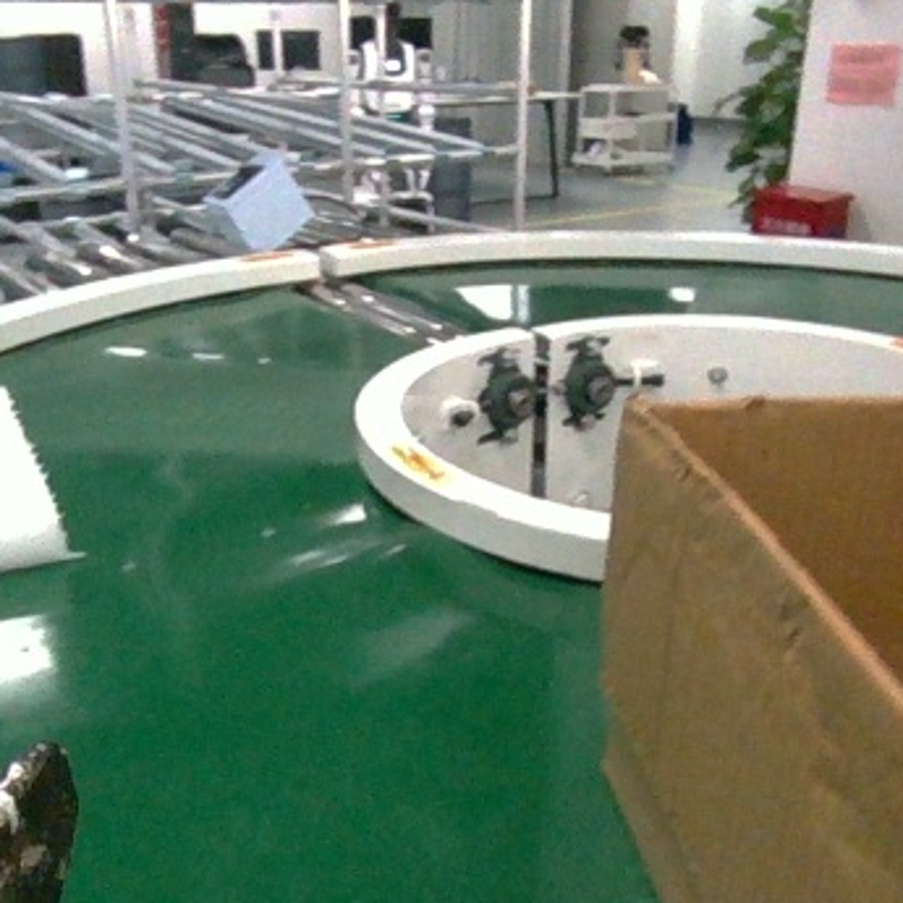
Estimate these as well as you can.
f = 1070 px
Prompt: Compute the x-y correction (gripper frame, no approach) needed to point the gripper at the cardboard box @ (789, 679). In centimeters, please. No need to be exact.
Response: The gripper should go 9 cm right and 12 cm down.

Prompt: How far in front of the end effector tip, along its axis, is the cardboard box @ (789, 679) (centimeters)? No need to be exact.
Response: The cardboard box @ (789, 679): 16 cm.

